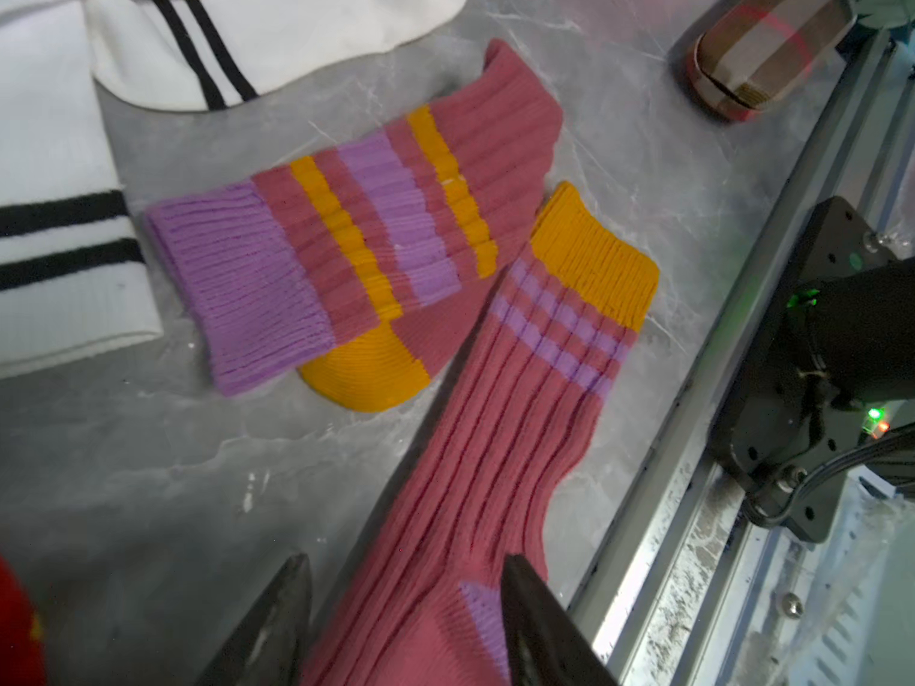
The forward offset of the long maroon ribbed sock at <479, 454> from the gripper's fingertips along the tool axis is 6.6cm.
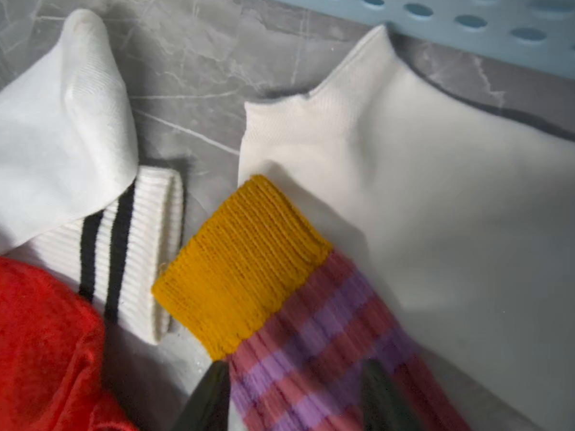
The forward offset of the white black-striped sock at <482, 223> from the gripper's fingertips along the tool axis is 3.0cm.
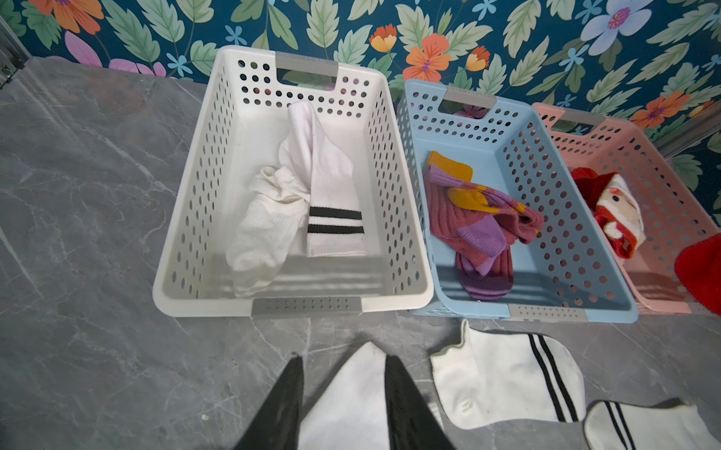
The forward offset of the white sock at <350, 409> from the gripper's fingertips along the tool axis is 6.7cm.
